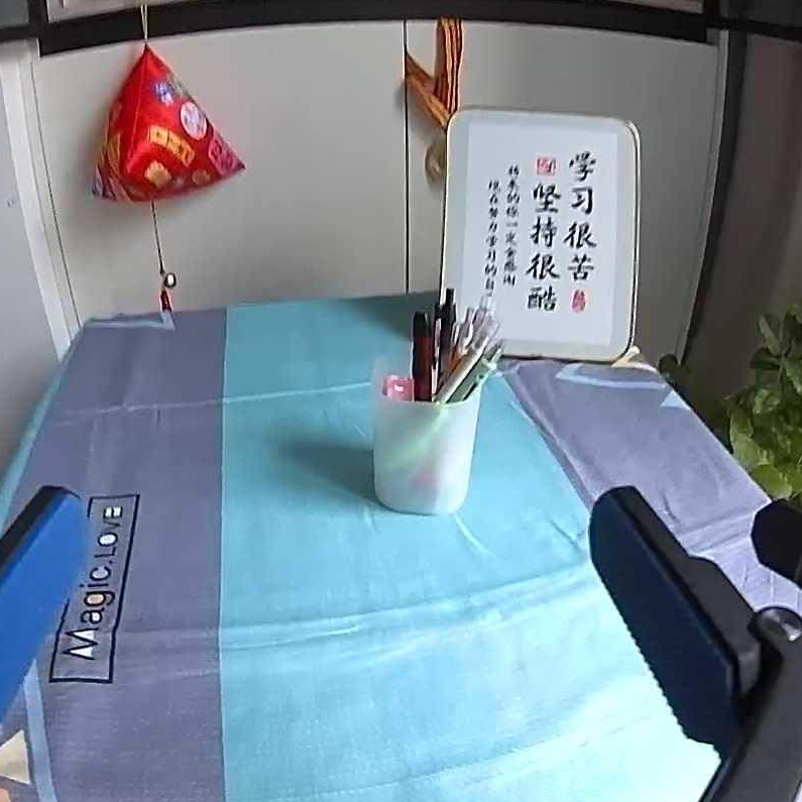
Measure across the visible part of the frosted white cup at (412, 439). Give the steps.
Physical size: about 6.5 cm
Endpoints: (373, 434), (473, 448)
Size in the image = sqrt((473 - 373)^2 + (448 - 434)^2) = 101 px
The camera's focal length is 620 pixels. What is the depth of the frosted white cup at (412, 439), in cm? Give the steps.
Depth = focal length * physical size / size in the image = 620 * 6.5 / 101 = 39.9 cm
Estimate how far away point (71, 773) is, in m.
0.228
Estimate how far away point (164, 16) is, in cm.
75.3
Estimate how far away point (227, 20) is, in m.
0.765
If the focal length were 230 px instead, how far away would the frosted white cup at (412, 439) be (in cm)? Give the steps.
Depth = focal length * physical size / size in the image = 230 * 6.5 / 101 = 14.8 cm
